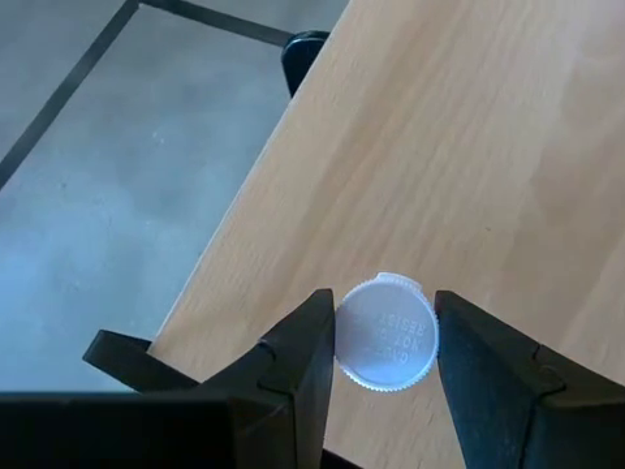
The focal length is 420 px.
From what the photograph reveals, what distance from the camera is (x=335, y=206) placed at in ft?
0.58

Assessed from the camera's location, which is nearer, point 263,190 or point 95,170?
point 263,190

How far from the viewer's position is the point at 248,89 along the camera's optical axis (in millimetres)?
1476

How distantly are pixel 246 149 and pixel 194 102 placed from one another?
0.29 m

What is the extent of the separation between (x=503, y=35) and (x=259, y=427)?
21.0 cm

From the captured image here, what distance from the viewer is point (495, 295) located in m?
0.15

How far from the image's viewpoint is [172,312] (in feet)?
0.58

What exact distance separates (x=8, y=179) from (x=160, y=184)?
578 mm

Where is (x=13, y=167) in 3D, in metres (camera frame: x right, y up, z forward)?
(-1.029, 0.232, 1.557)

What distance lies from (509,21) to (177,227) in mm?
1242

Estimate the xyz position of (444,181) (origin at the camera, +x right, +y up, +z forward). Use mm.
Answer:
(55, 22, 170)

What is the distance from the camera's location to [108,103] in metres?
1.57

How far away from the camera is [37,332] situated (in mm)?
1290

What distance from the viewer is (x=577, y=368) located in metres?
0.06

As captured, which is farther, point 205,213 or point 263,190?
point 205,213

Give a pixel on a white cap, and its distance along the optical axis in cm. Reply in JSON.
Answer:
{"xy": [384, 334], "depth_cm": 9.4}

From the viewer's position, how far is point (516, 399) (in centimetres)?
6.2

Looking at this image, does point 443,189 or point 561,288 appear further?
point 443,189
